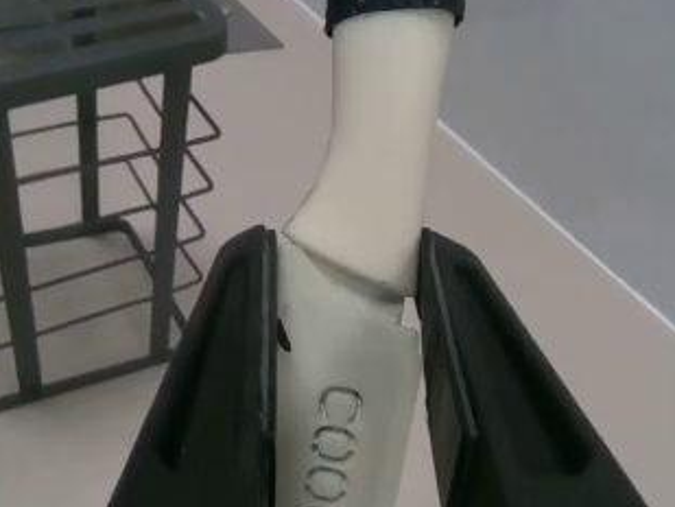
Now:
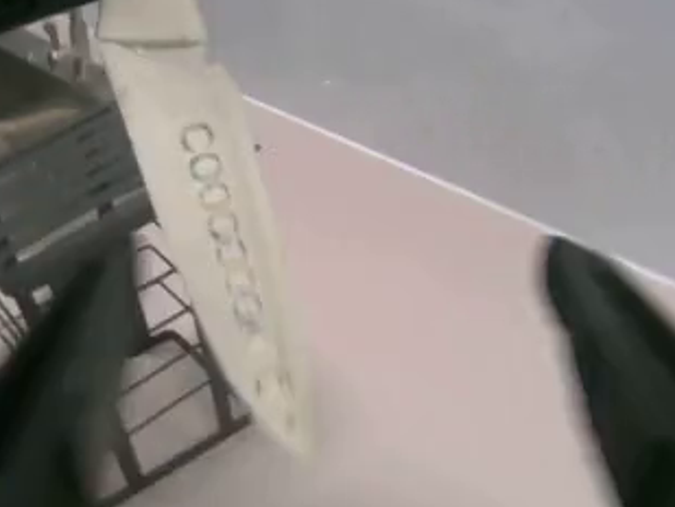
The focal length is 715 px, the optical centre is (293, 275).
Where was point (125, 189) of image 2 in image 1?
[117, 26]
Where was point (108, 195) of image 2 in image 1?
[90, 25]
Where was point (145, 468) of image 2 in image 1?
[46, 378]
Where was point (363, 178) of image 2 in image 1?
hidden
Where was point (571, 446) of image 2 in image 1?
hidden
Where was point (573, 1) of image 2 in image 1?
out of view
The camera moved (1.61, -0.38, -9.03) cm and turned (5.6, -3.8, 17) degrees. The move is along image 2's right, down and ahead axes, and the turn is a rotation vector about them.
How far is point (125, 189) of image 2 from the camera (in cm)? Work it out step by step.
Same point in image 1: (117, 26)
Lens distortion: small
Corrected for the turn = (117, 26) rotated by (-5.6, 3.8, -17) degrees = (118, 157)
Shift in y = 157 - 189 = -32 px
Pixels from centre = 157 - 275 = -118 px
Depth = (focal length * move down - pixels from centre * move ahead) / shift = (715 * (-0.38) - (-118) * (-9.03)) / (-32) = (-271.7 - 1065.54) / (-32) = -1337.24 / (-32) = 41.8 cm
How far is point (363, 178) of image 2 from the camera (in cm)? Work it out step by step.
Same point in image 1: hidden, so can't triangulate
Depth ~ 85.4 cm
